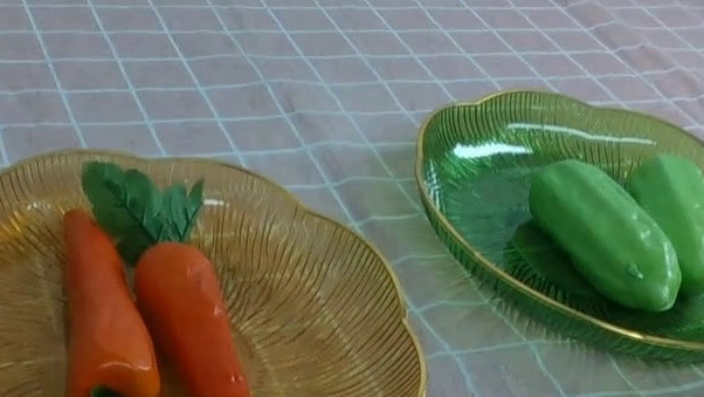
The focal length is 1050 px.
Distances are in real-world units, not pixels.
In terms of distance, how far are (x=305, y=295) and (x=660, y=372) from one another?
20.7 centimetres

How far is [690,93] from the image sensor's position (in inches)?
36.02

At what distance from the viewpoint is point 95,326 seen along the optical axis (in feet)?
1.451

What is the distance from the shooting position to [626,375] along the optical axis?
58.4 centimetres

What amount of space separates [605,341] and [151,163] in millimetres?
257

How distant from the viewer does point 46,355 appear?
18.55 inches

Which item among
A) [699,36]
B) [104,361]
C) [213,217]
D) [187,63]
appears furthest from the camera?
[699,36]

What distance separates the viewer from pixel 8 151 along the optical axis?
601mm

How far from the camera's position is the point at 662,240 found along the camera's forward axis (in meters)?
0.604

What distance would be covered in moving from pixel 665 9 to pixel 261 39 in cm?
46.2

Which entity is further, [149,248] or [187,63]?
[187,63]

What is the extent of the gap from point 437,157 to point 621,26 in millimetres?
407

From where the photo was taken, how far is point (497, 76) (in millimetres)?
848

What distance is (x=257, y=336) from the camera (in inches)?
20.25

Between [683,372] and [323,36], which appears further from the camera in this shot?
[323,36]

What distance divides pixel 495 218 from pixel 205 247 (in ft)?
0.639

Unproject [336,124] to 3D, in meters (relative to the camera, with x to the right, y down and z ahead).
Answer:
(-0.011, -0.050, 0.724)

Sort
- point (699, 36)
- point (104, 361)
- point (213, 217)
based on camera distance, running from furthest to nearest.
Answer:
point (699, 36), point (213, 217), point (104, 361)

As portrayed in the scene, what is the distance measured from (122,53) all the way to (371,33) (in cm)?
21.8

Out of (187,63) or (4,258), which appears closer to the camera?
(4,258)

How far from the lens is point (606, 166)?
728 mm

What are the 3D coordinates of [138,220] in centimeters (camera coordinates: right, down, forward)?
(-10.4, 1.1, 50.7)

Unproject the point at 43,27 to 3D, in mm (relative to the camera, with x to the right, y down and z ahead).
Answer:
(-217, -121, 735)
